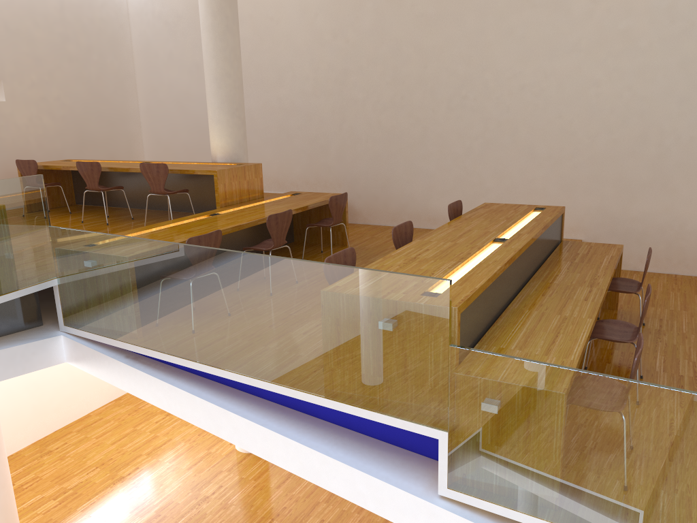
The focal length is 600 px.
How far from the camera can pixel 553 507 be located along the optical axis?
2736mm

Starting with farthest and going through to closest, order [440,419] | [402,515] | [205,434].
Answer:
[205,434]
[402,515]
[440,419]

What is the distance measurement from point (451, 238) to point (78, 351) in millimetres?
2891

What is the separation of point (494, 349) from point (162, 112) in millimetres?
7843

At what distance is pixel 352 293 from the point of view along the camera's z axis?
121 inches

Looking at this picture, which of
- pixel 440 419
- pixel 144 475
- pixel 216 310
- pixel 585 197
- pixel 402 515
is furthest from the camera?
pixel 144 475

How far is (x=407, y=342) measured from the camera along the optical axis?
296cm

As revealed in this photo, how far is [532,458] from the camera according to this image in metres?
2.74

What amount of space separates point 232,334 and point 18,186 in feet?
6.34

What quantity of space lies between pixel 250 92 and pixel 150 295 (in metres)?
5.37

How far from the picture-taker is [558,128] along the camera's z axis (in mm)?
6812

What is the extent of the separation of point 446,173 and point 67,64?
553cm

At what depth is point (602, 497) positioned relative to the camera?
2.60 m

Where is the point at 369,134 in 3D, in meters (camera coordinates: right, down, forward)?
(0.28, -1.66, 7.92)

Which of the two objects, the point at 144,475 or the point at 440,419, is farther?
the point at 144,475

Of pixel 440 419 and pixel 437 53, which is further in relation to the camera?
pixel 437 53

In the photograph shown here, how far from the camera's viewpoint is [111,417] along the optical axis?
9249 mm

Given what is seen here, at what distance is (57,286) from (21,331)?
17.5 inches

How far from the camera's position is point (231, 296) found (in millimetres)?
3556

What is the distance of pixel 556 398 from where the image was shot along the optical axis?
8.57 feet

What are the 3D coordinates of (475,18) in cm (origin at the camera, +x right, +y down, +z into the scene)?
(146, -281, 696)

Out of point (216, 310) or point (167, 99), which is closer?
point (216, 310)

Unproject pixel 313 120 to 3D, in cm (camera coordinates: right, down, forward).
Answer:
(-48, -193, 826)
